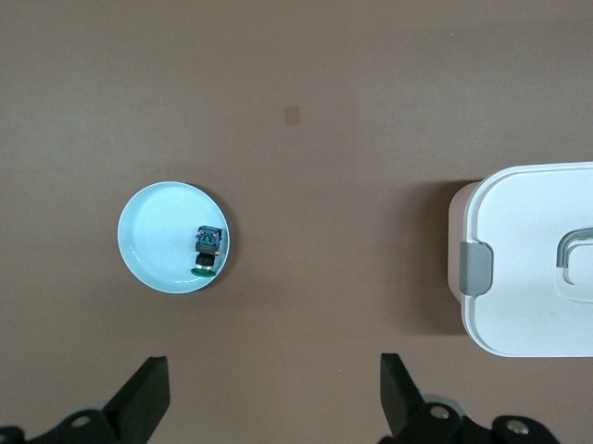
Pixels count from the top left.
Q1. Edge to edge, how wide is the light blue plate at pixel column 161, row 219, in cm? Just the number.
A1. 18.5

